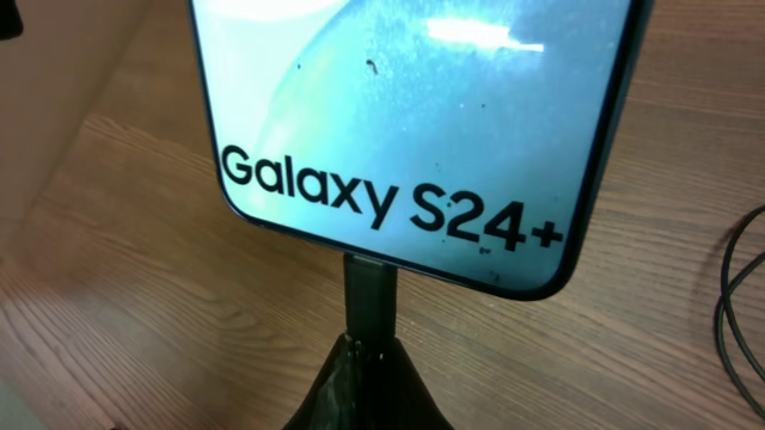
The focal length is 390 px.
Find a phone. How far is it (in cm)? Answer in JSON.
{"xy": [412, 117], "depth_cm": 6.2}
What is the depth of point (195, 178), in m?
0.57
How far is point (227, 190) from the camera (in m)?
0.09
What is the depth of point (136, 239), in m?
0.57
